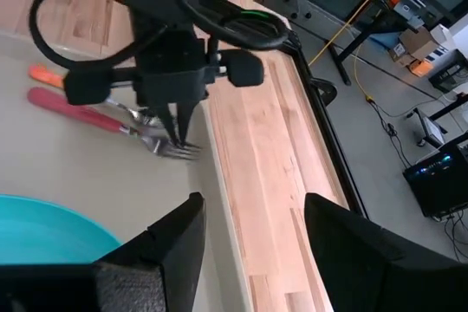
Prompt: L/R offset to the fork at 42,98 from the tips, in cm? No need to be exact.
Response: 21 centimetres to the left.

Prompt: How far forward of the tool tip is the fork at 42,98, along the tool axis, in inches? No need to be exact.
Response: 8 inches more.

